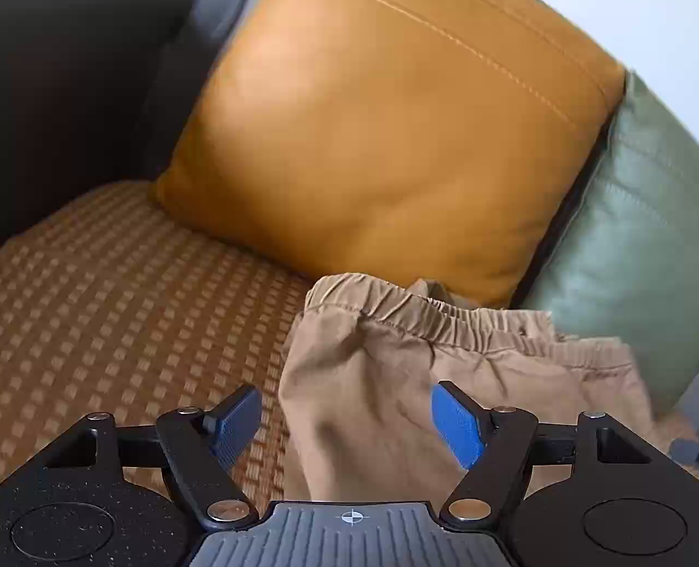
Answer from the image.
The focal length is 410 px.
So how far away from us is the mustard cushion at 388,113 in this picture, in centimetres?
30.8 cm
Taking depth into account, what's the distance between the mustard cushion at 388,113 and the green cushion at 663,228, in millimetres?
324 mm
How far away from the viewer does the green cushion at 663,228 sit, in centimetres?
34.9 cm
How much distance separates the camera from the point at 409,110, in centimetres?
30.7 cm
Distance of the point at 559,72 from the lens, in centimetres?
29.5 cm
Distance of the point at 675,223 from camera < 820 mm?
yep
